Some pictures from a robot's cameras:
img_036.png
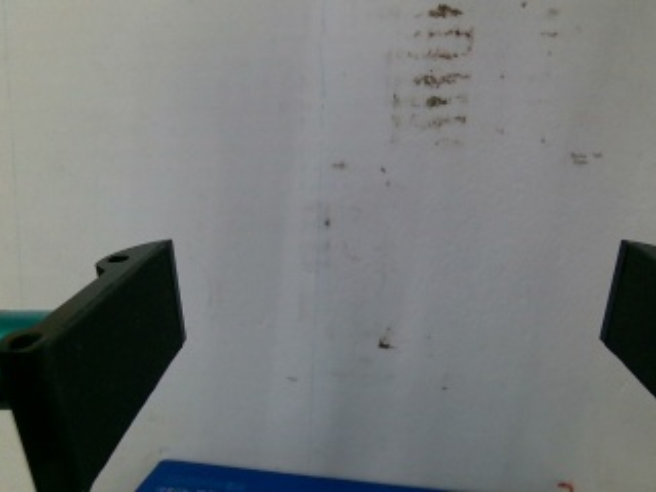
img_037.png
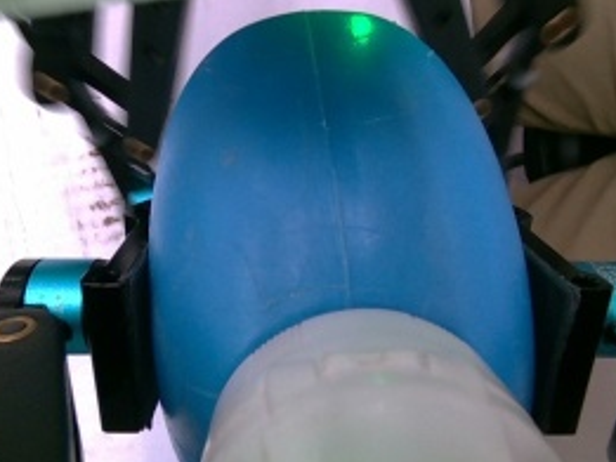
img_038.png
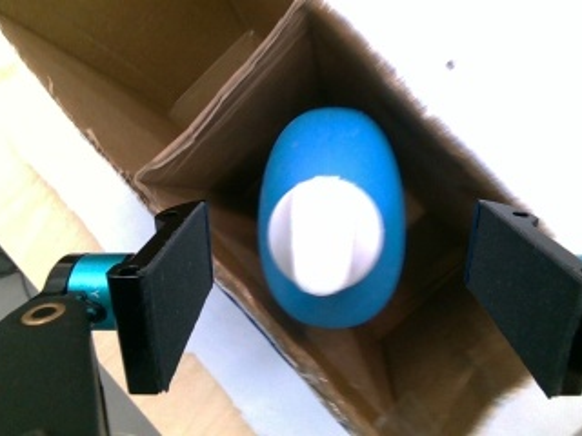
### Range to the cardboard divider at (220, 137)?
The depth is 174 mm.

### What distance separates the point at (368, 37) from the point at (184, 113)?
About 154 mm apart.

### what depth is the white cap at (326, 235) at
It's 102 mm away.

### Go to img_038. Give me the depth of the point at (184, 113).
The point at (184, 113) sits about 316 mm away.

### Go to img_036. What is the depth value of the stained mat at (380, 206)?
Somewhere near 241 mm.

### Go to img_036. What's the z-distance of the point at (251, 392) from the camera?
Its depth is about 265 mm.

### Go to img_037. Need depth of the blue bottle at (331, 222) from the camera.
Depth: 76 mm.

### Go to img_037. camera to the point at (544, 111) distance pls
About 479 mm from the camera.

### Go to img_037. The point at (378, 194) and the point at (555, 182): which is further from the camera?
The point at (555, 182), by depth.

